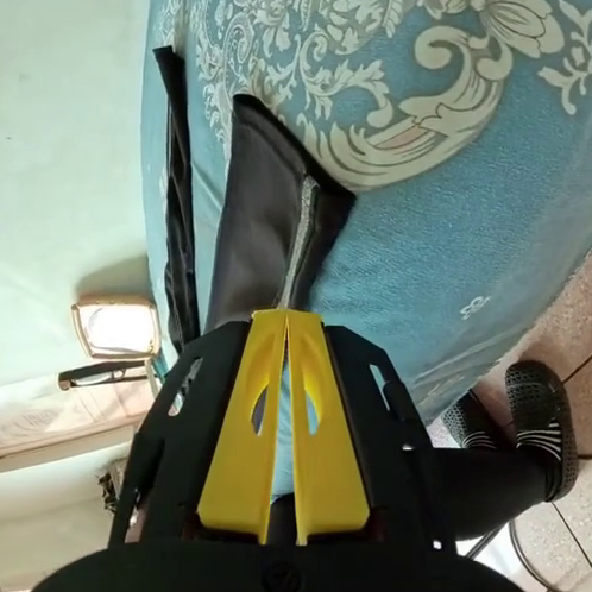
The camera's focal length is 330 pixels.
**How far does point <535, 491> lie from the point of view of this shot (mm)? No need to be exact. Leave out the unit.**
460

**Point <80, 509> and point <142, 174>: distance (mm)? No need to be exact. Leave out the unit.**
3751

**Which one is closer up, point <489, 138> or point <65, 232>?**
point <489, 138>

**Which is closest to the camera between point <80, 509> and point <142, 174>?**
point <142, 174>

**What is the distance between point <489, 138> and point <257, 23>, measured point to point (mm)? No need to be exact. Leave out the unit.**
267

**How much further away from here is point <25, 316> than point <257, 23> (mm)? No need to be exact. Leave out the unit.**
989

